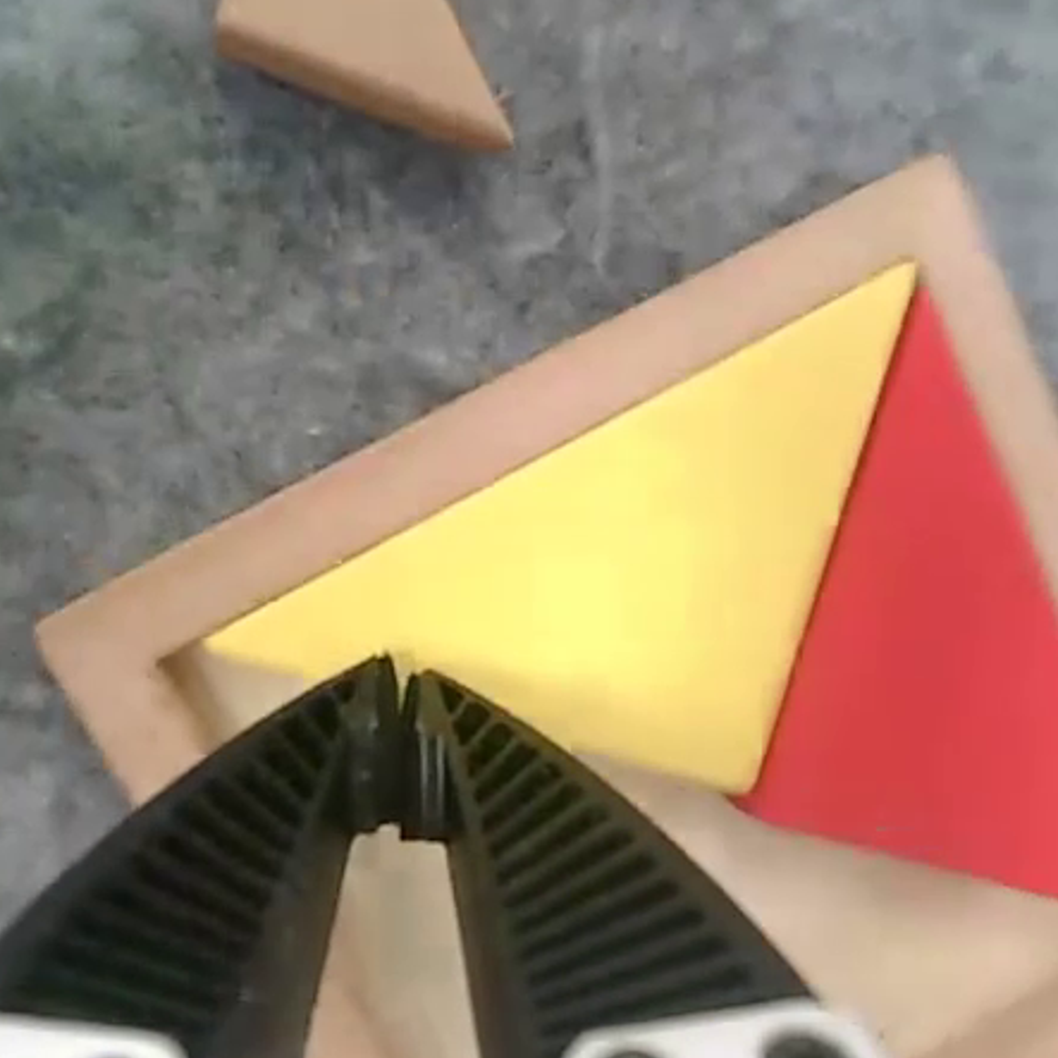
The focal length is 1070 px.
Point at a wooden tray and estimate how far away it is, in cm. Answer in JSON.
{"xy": [999, 992], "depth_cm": 15.4}
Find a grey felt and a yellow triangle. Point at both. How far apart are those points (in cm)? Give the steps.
Grey felt: at (51, 287), depth ≈ 12.3 cm
Yellow triangle: at (624, 591), depth ≈ 13.4 cm
Gap in the image plane ≈ 7.5 cm
Depth gap = 13.4 − 12.3 = 1.1 cm
Total distance = √(gap in the image plane² + depth gap²) = √(7.5² + 1.1²) = 7.6 cm
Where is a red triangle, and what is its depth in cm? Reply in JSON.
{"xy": [942, 739], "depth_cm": 14.1}
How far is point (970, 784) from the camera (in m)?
0.142
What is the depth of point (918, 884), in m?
0.151
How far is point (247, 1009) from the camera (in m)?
0.080
